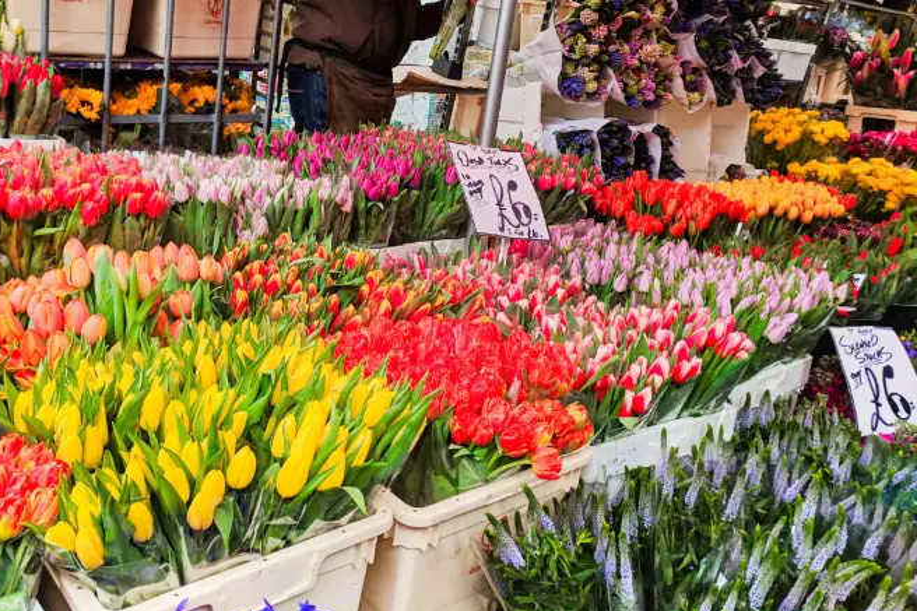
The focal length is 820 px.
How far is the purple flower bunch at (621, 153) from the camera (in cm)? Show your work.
Edge pixels: (619, 119), (619, 179)
Actual span ≈ 22.4 cm
Span in the image = 179 - 119 = 60 px
Distance from the camera = focal length · actual span / span in the image = 820 · 22.4 / 60 = 306.1 cm
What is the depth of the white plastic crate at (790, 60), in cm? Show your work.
Edge pixels: (764, 46), (816, 46)
Actual span ≈ 32.7 cm
Span in the image = 816 - 764 = 52 px
Distance from the camera = focal length · actual span / span in the image = 820 · 32.7 / 52 = 515.7 cm
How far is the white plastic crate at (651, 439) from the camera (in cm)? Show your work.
Edge pixels: (583, 470), (737, 414)
Actual span ≈ 26.8 cm
Span in the image = √((737 - 583)² + (470 - 414)²) = 164 px
Distance from the camera = focal length · actual span / span in the image = 820 · 26.8 / 164 = 134.0 cm
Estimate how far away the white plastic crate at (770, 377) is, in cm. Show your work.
Edge pixels: (729, 394), (810, 373)
Actual span ≈ 17.8 cm
Span in the image = √((810 - 729)² + (394 - 373)²) = 84 px
Distance from the camera = focal length · actual span / span in the image = 820 · 17.8 / 84 = 173.8 cm
